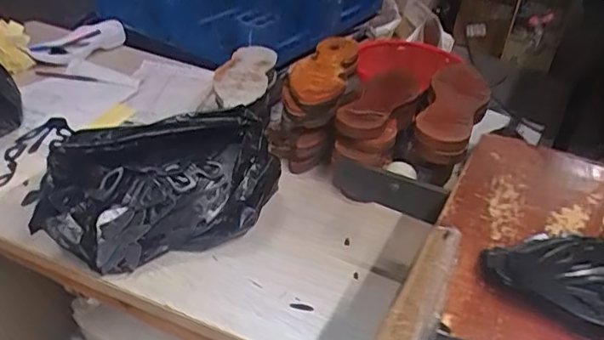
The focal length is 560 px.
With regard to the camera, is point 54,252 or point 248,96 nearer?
point 54,252

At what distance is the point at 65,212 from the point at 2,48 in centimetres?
68.7

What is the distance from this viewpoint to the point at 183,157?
2.812 feet

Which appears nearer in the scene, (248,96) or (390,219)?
(390,219)

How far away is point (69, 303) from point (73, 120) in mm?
516

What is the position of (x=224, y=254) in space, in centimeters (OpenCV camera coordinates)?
(-12.0, 13.1, 87.1)

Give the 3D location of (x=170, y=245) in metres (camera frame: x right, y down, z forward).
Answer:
(-0.189, 0.108, 0.812)

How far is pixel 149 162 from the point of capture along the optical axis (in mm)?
850

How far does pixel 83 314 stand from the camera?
1.32 metres

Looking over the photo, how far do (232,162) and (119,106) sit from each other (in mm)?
480

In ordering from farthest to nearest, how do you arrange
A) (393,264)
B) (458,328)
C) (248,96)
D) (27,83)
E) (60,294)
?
(60,294) > (27,83) > (248,96) > (393,264) > (458,328)

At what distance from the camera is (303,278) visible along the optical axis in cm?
82.8

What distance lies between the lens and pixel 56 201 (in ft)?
2.57

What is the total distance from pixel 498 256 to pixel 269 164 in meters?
0.40

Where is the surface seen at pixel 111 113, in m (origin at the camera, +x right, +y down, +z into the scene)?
(-0.411, -0.122, 1.215)

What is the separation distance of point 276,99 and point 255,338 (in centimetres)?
64.9

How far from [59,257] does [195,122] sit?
0.913 feet

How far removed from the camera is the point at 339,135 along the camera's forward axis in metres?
0.99

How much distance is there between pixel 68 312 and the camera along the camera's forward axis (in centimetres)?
139.0

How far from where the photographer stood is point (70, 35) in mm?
1444

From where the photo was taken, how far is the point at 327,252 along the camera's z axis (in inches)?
34.81

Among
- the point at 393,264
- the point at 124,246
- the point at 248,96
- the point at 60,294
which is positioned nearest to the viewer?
the point at 124,246

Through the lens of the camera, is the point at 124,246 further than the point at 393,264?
No
